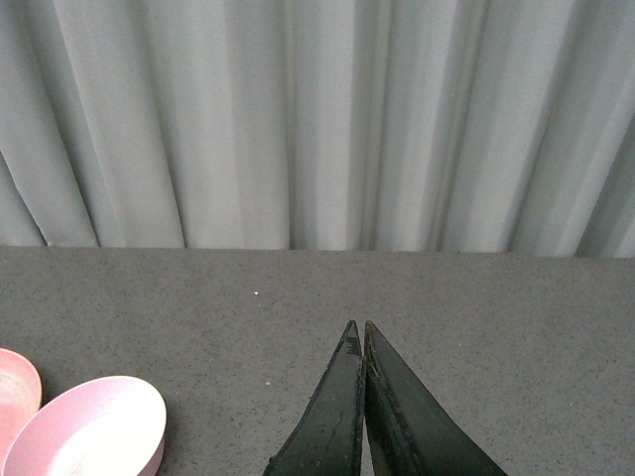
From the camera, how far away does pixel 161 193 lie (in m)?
0.589

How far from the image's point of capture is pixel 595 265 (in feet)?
2.025

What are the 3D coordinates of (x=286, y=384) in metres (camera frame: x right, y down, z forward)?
(-0.034, 0.152, 0.423)

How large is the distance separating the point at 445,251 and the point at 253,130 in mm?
400

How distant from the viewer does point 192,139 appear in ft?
1.818

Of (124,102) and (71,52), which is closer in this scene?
(71,52)

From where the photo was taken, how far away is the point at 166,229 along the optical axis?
0.627m

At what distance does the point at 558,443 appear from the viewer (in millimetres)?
368

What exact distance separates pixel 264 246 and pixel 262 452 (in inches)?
13.75

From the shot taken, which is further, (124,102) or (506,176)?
(506,176)

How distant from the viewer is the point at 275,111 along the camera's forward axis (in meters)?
0.537

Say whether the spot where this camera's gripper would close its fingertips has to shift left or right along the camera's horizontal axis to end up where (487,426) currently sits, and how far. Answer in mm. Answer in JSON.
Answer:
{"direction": "right", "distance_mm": 158}

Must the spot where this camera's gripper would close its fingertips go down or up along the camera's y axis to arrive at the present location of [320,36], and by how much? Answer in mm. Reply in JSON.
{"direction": "up", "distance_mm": 281}

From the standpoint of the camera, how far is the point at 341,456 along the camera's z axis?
0.060 metres

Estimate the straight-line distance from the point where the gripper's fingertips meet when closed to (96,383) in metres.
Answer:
0.353

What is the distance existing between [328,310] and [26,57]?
0.498 metres

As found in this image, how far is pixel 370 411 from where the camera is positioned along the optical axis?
0.083 meters

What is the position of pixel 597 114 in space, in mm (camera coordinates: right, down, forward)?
(387, -178, 541)

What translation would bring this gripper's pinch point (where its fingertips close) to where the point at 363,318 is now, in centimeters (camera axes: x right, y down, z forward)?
(5.1, 7.5, 40.8)

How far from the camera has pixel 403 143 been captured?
1.927 feet

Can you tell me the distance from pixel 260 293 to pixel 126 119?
292mm

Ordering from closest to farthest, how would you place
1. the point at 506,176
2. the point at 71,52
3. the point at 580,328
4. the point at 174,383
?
the point at 174,383 → the point at 71,52 → the point at 580,328 → the point at 506,176

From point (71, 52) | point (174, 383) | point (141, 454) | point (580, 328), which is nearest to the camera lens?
point (141, 454)

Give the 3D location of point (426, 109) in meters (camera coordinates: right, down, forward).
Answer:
(0.149, -0.184, 0.544)

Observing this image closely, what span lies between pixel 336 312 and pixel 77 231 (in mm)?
435

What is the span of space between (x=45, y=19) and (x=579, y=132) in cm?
72.6

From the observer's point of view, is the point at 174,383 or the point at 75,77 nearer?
the point at 174,383
